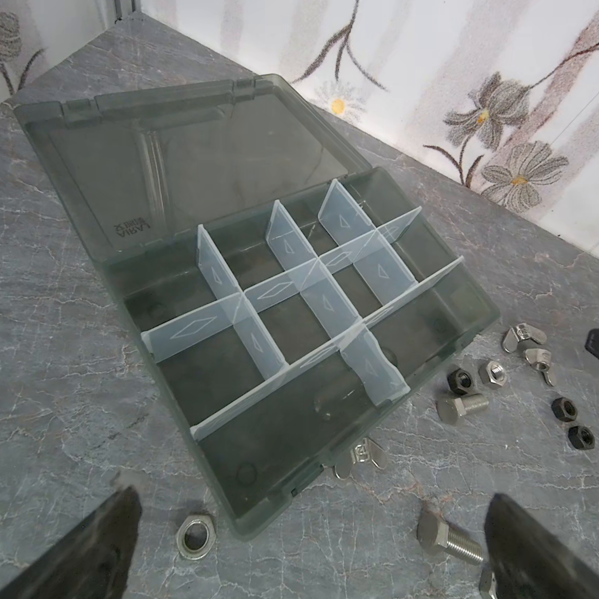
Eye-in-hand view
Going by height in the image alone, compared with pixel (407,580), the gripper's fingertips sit higher.
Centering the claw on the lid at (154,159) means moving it 15.4 centimeters to the left and 5.5 centimeters up.
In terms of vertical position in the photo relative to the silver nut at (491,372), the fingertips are further down.
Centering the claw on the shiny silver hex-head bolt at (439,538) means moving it 9.7 centimeters to the right and 17.0 centimeters down.
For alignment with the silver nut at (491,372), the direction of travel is right.
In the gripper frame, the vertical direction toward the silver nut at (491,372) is down.
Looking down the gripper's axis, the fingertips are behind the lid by 32.1 centimeters.
